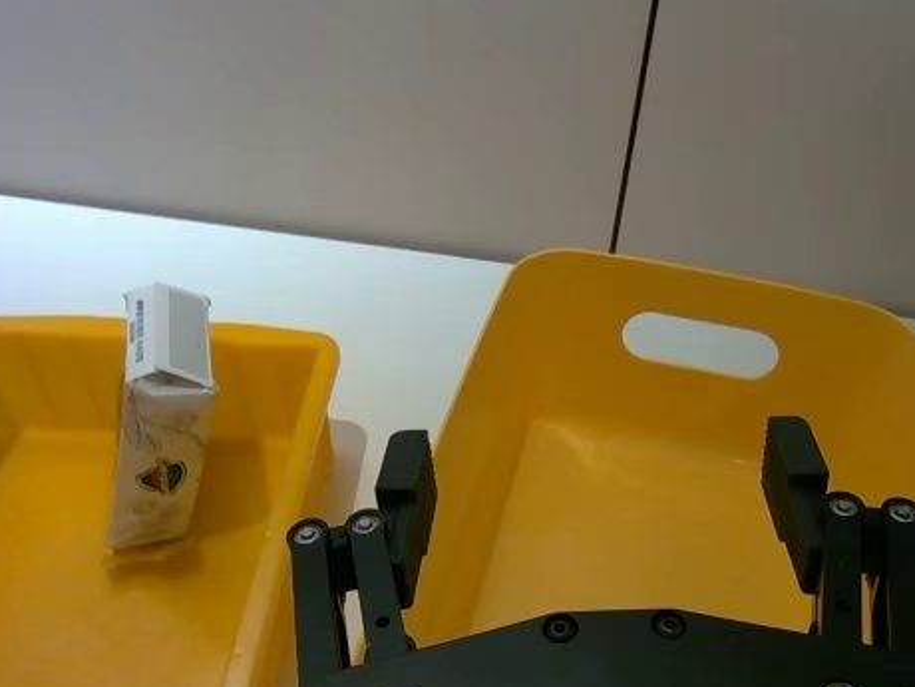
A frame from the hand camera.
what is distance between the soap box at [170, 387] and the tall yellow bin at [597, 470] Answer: Approximately 22.1 centimetres
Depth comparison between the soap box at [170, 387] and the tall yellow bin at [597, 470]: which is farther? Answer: The tall yellow bin
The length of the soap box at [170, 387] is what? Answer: Approximately 11.9 centimetres
